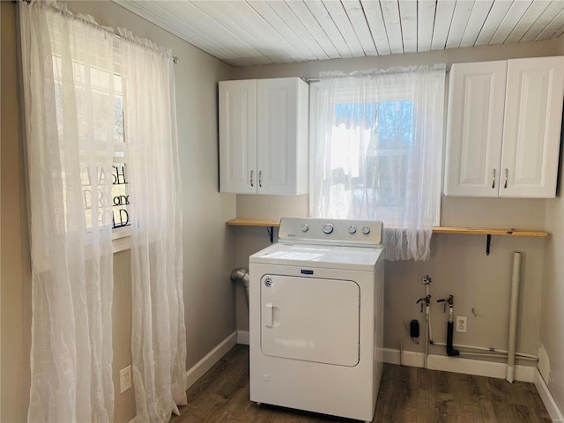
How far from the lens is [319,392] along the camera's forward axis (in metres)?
2.43

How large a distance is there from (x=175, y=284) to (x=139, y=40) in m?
1.32

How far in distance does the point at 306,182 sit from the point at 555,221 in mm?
1612

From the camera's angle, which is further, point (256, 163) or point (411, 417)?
point (256, 163)

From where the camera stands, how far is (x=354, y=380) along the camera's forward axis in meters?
2.36

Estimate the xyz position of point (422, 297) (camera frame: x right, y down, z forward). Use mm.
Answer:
(1020, 624, 3059)

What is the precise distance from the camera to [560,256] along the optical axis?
2469 mm

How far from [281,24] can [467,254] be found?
196 cm

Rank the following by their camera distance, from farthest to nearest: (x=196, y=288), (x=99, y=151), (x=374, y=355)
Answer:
(x=196, y=288), (x=374, y=355), (x=99, y=151)

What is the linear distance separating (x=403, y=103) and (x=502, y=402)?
6.60 feet

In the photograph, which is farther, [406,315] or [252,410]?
[406,315]

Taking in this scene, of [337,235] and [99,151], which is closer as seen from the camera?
[99,151]

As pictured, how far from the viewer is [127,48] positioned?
2.04 m

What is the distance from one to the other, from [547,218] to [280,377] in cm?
198

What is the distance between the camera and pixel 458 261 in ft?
9.72

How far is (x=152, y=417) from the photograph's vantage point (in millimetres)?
2287

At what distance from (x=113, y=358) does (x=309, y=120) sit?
201 centimetres

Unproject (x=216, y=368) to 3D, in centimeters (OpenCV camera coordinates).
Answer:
(-48, 115, 309)

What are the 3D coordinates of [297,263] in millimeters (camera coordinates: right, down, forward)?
(88, 293, 2393)

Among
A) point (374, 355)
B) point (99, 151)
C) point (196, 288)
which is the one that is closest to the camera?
point (99, 151)

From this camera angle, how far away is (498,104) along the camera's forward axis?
2.50 m

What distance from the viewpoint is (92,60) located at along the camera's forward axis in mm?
1838

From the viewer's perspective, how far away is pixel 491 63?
8.15 ft
